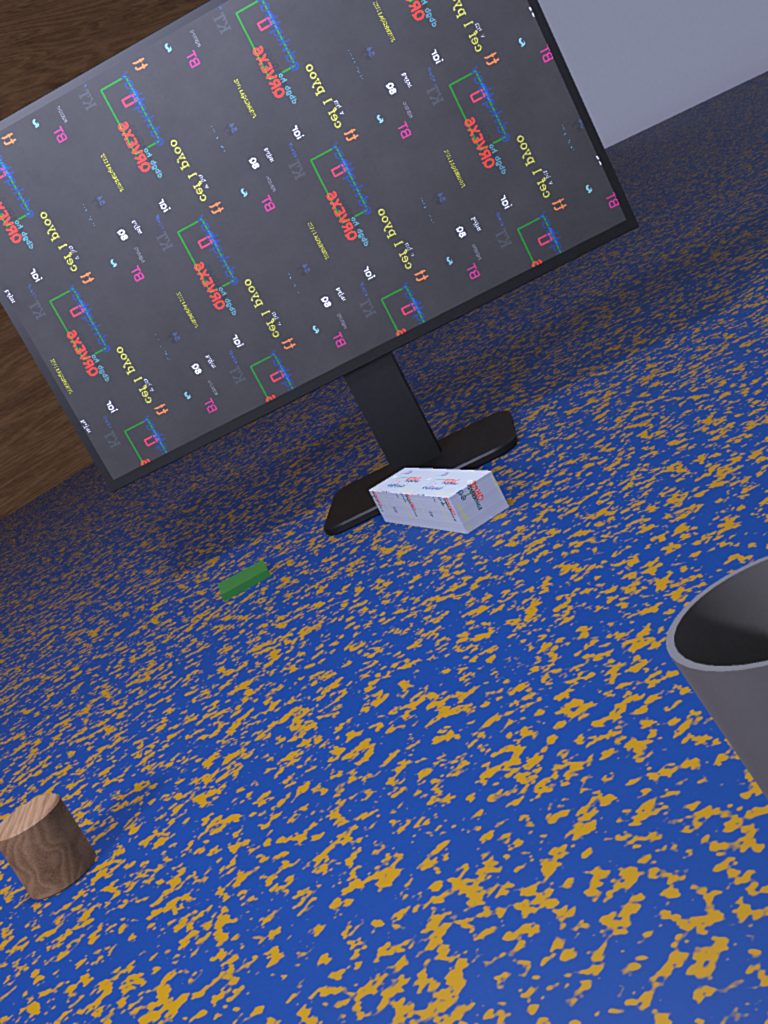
The depth of the box near (440,498) is 1.05 m.
The depth of the monitor near (291,218) is 1.25 m.
The depth of the tile near (244,580) is 1.24 m.
